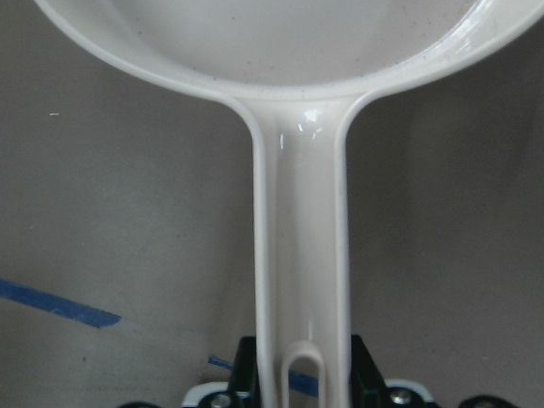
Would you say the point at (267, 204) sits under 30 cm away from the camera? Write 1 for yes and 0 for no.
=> 1
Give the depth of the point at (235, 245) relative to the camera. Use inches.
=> 8.9 in.
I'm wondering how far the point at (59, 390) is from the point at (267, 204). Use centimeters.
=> 18.0 cm.
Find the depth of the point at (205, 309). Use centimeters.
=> 23.0 cm.
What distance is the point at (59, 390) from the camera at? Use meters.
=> 0.236 m.
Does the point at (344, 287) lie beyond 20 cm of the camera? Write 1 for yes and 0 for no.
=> 0
